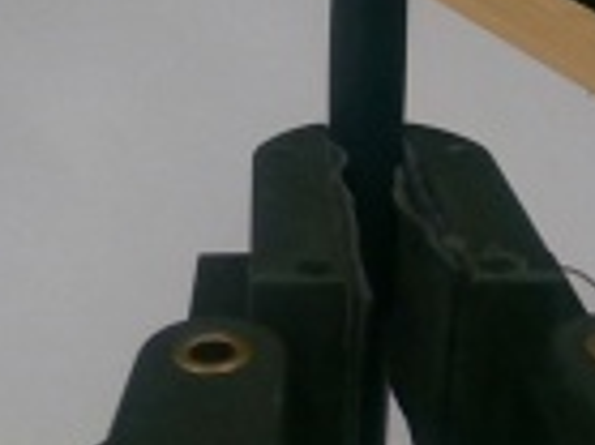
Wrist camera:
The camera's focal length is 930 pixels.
Camera-to-spot at pixel (x=558, y=216) range, in inches?
16 in
Let me know the depth of the spot at pixel (x=79, y=23). (Unit: inches)
19 in
What is the Euclidean distance between the spot at pixel (x=558, y=216) and the spot at pixel (x=66, y=2), in inches?
11 in
Work out how much farther the spot at pixel (x=66, y=2) lies from the camera than the spot at pixel (x=592, y=404) does. (Unit: inches)
17 in
between the spot at pixel (x=74, y=442) and the spot at pixel (x=220, y=169) which is further from camera
The spot at pixel (x=220, y=169)
Estimate depth: the spot at pixel (x=23, y=91). (Unit: inches)
17 in
